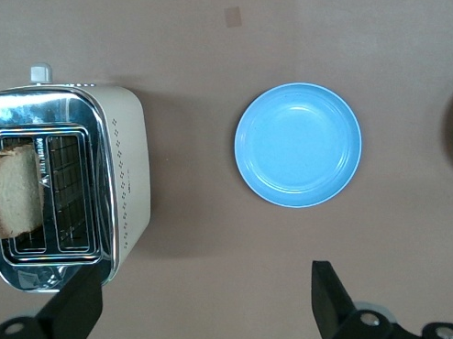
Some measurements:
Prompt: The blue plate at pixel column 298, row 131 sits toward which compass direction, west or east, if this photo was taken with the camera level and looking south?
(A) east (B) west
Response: B

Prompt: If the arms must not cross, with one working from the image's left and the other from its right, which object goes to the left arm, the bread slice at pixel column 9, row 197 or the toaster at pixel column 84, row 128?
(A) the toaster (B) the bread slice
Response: B

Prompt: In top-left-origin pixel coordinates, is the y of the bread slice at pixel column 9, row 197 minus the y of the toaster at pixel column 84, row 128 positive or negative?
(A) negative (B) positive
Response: B

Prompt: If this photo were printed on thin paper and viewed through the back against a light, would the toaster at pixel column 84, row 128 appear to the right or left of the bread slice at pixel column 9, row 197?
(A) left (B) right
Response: A

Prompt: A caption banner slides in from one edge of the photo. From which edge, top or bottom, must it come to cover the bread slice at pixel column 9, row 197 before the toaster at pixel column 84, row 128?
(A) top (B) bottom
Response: B

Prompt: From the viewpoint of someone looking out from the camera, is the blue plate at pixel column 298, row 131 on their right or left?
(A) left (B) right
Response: B

